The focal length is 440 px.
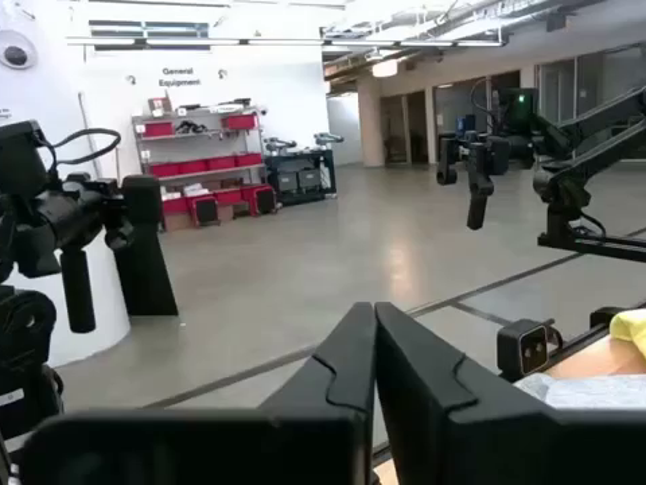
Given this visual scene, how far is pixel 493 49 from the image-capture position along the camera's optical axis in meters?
5.653

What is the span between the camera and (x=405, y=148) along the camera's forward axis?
20.908 feet

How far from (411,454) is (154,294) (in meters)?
3.153

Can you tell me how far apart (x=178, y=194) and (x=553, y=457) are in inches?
219.73

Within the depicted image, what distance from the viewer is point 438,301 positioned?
2.785 m

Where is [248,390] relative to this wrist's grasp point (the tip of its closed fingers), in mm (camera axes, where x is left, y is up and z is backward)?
(362, -672, -1922)

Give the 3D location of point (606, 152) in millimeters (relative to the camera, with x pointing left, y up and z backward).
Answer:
(-538, 170, -811)

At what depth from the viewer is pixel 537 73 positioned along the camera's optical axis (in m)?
5.514

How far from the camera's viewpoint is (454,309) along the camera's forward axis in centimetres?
274.0

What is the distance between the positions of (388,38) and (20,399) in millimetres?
6085

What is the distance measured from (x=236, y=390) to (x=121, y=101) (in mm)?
4072

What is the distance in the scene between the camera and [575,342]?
0.496 m

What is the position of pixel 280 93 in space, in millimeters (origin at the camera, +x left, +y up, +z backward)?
(545, 1907, -5584)

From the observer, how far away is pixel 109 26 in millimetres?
4695

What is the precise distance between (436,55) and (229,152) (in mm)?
3126

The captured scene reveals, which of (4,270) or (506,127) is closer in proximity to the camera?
(4,270)

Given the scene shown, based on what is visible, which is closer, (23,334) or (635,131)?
(23,334)

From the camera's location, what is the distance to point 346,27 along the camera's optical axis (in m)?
5.592

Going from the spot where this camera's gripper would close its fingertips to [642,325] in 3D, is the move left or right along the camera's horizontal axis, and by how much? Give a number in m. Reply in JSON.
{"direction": "right", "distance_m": 0.320}

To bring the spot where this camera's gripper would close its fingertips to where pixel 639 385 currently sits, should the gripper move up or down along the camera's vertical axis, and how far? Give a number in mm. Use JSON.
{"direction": "down", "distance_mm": 90}

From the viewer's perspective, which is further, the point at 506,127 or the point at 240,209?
the point at 240,209

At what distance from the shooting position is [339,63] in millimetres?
5920

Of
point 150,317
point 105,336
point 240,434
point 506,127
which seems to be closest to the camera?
point 240,434

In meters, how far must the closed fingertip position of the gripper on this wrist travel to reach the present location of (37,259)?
0.431

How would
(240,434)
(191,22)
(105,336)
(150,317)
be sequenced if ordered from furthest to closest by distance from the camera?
(191,22)
(150,317)
(105,336)
(240,434)

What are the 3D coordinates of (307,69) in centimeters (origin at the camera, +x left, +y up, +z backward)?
(20.2, 225.1, -565.8)

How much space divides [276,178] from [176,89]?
61.58 inches
